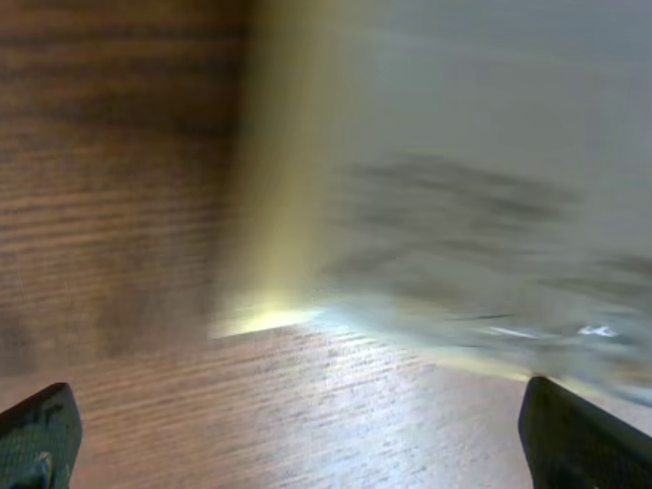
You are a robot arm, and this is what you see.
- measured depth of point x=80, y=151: 8.8cm
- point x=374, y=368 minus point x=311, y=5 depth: 5.0cm
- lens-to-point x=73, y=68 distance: 8.2cm
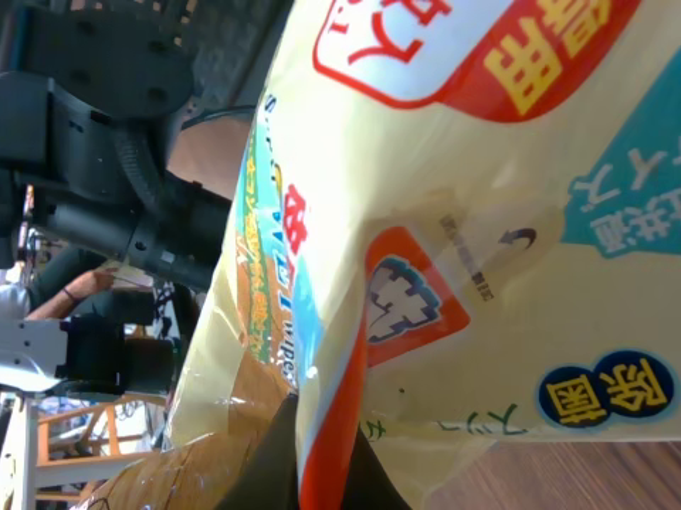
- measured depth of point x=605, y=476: 22.0cm
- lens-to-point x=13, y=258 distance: 21.4cm
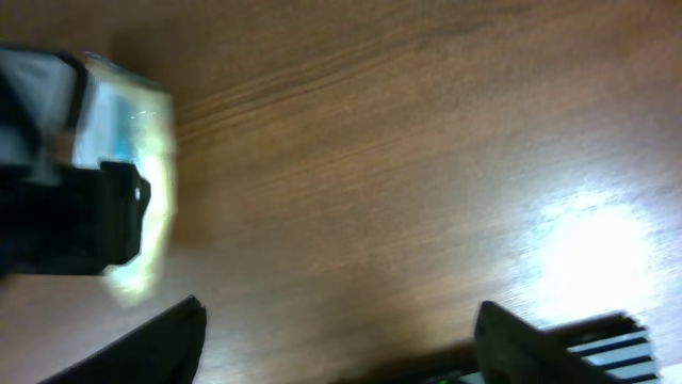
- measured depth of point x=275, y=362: 39.7cm
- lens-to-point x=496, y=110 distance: 32.6cm
